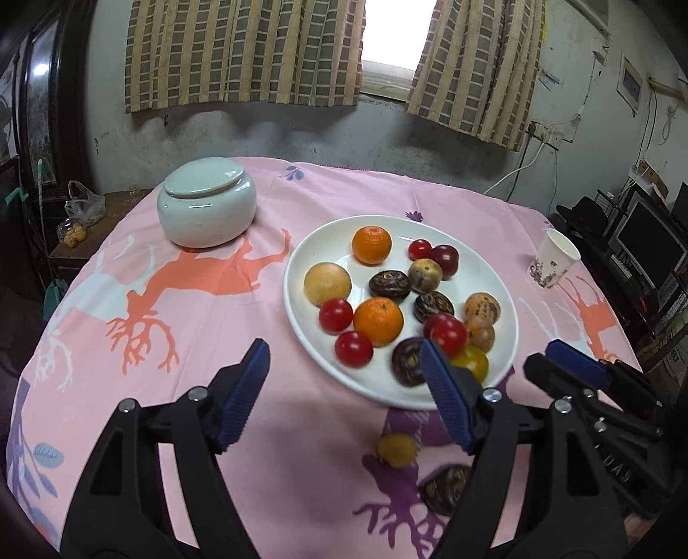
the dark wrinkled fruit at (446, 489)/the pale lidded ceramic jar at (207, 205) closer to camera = The dark wrinkled fruit.
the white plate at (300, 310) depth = 23.3 centimetres.
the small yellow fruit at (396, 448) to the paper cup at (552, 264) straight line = 33.7 centimetres.
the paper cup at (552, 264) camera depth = 30.2 centimetres.
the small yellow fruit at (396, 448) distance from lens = 15.5 centimetres.
